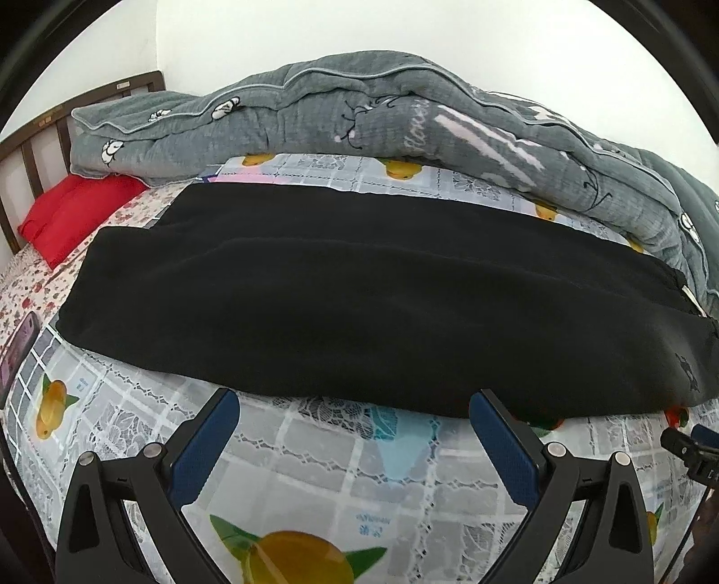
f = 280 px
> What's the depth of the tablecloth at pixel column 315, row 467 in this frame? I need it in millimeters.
~130mm.
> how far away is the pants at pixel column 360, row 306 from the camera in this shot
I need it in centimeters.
~18.8cm.
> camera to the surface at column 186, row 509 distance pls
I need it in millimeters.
~102mm.
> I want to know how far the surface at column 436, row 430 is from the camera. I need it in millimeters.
~147mm.
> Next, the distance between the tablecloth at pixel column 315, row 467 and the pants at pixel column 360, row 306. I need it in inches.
~4.2in.
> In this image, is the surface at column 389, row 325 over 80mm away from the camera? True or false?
True.
